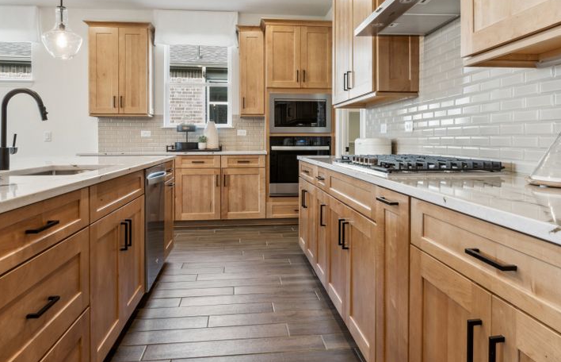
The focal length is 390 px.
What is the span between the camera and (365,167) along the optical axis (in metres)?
1.89

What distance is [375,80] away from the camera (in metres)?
2.59

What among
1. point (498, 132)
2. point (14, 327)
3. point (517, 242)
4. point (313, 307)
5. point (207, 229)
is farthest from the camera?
point (207, 229)

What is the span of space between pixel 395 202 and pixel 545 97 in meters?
0.76

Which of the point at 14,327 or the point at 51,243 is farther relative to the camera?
the point at 51,243

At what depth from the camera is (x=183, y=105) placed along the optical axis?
5.35 metres

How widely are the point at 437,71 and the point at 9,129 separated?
17.4ft

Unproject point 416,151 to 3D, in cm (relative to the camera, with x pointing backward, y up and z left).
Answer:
(-259, 20, -91)

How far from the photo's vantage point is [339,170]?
2.07m

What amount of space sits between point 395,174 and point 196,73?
4.43 meters

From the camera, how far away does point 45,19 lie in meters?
5.06

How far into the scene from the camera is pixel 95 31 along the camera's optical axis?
15.7 ft

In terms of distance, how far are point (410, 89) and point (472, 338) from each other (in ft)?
6.53

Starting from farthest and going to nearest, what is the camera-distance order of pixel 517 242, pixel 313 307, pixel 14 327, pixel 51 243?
pixel 313 307 > pixel 51 243 > pixel 14 327 > pixel 517 242

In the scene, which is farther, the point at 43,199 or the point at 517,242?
the point at 43,199

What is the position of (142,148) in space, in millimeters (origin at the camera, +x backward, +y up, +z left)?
(-5246, 436, 1849)

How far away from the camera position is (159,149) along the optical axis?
5.26 metres

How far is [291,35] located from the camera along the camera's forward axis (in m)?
4.82

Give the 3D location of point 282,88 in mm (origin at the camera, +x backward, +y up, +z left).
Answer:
(-4872, 1165, -28)

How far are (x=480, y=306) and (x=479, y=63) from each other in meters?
1.01

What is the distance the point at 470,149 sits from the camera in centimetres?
199

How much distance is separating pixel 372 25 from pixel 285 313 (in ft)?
5.87

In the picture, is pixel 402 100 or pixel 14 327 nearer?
pixel 14 327
